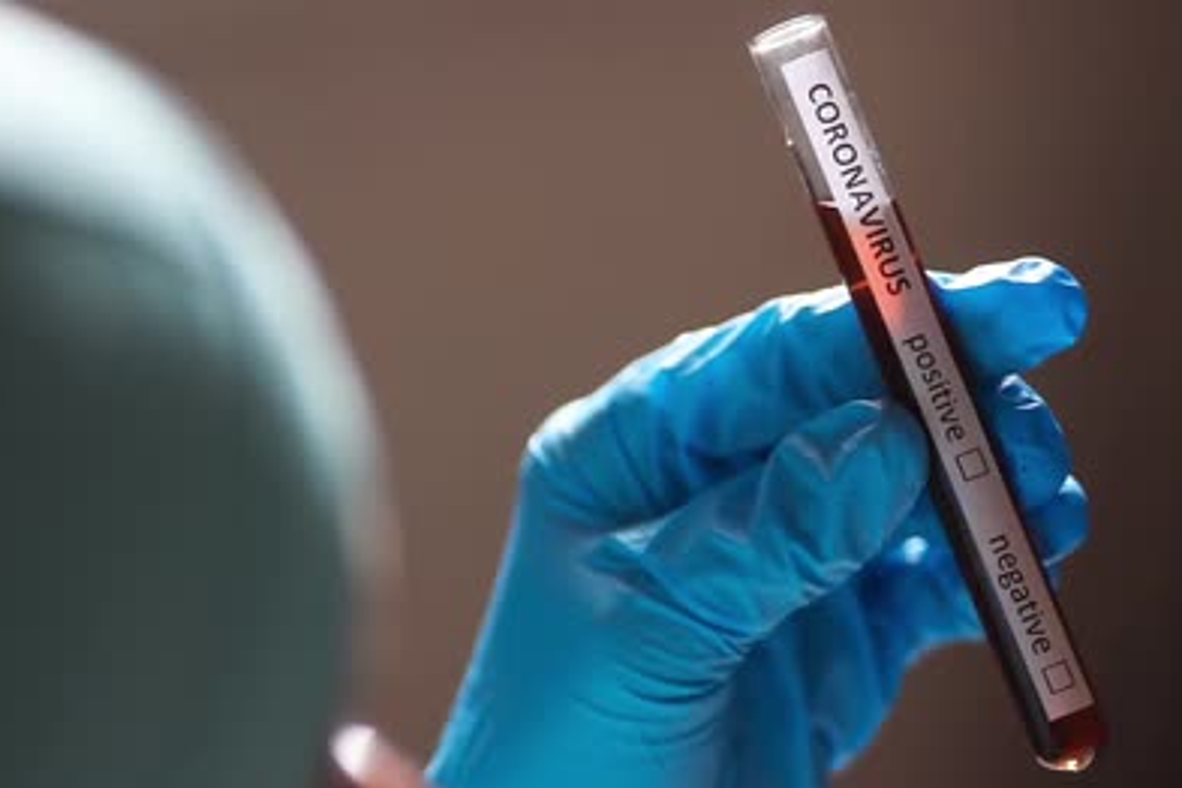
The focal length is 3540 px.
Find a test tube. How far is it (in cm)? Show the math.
Pixel: (930, 389)
Edges: (786, 22), (1081, 768)
Size in the image = sqrt((1081 - 786)^2 + (768 - 22)^2) = 802 px
True size: about 12.7 cm
Distance = focal length * true size / size in the image = 3540 * 12.7 / 802 = 56.1 cm
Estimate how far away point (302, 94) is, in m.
0.752
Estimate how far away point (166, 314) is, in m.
0.376
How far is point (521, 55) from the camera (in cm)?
76.1
